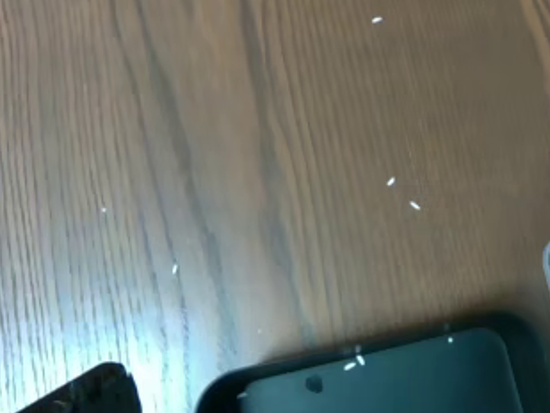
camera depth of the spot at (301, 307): 35 centimeters.
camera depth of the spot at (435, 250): 34 centimeters.
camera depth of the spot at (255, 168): 36 centimeters.
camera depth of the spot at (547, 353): 32 centimeters.
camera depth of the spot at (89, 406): 9 centimeters.
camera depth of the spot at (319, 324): 34 centimeters.
